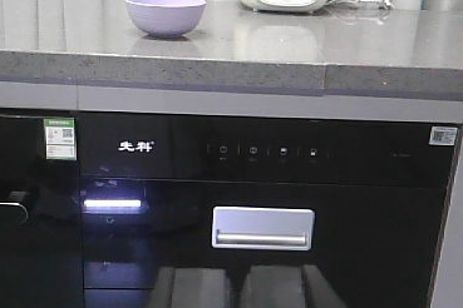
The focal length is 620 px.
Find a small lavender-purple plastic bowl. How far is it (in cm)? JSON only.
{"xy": [166, 16], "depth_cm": 98.9}
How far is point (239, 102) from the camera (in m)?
0.938
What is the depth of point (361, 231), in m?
1.019
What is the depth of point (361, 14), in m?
1.393
